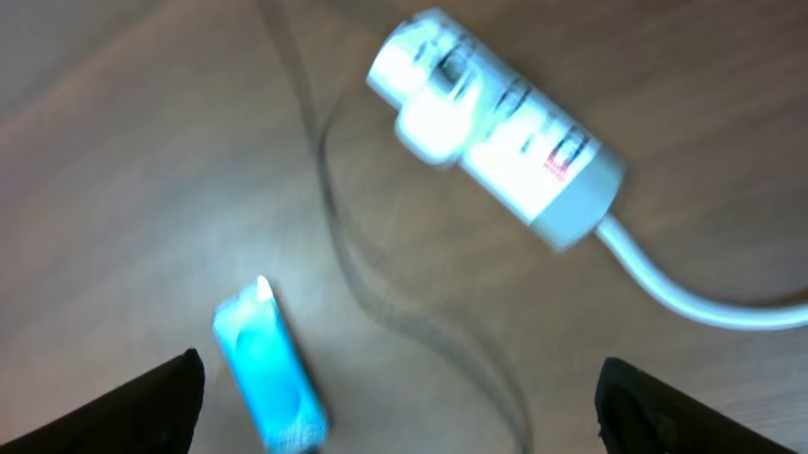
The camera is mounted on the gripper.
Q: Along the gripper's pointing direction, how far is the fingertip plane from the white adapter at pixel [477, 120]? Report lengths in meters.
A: 0.21
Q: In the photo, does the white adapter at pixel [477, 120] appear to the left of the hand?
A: No
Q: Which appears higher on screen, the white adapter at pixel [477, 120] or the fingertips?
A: The white adapter at pixel [477, 120]
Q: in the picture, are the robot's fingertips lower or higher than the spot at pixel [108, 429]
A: Higher
